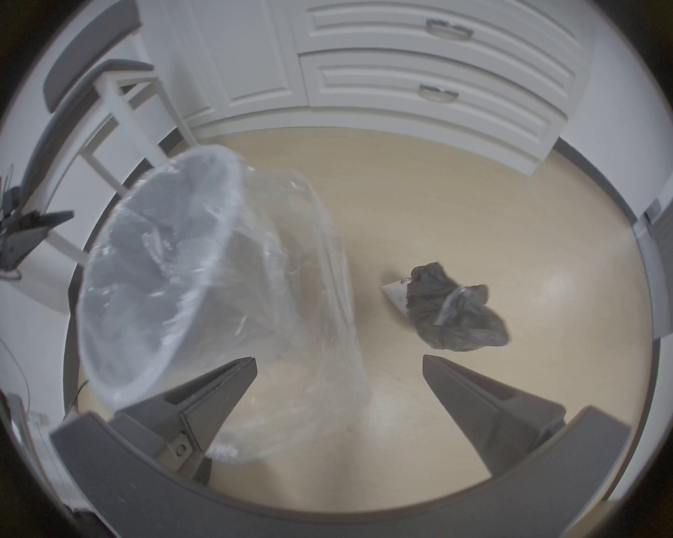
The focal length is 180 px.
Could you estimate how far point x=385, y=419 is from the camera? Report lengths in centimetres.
22.4 cm
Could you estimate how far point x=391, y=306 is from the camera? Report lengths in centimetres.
29.4 cm
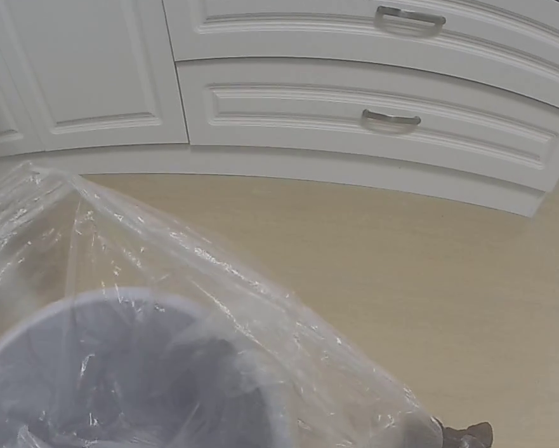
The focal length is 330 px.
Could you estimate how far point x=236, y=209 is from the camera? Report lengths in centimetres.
67.7 cm
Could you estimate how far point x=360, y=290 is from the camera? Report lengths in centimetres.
53.1 cm
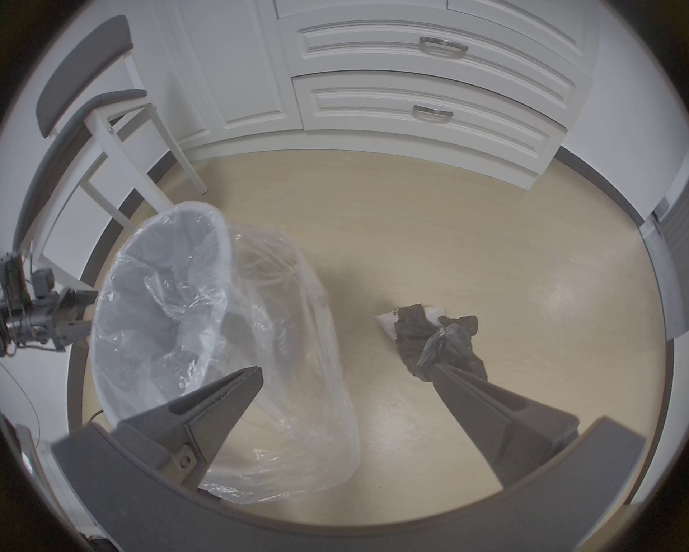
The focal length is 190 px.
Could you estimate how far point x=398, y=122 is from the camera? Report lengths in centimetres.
42.9 cm
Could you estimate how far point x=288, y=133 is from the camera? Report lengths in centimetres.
55.4 cm
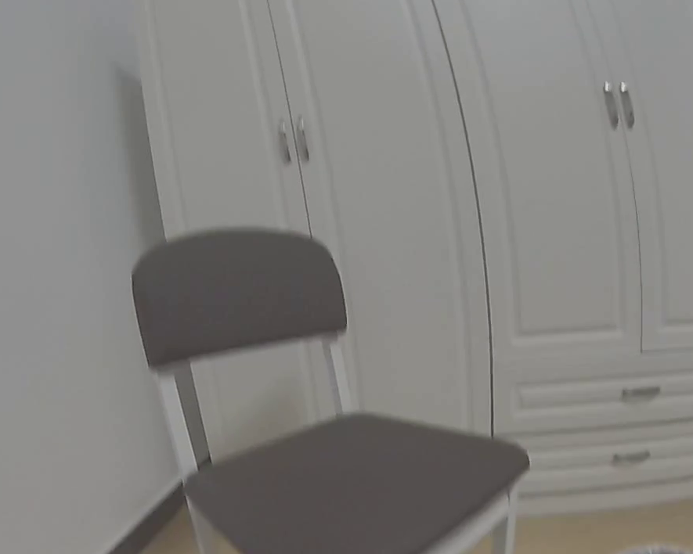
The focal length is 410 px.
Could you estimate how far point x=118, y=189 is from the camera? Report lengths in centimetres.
121.6 cm
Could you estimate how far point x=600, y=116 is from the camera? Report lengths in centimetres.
93.8 cm
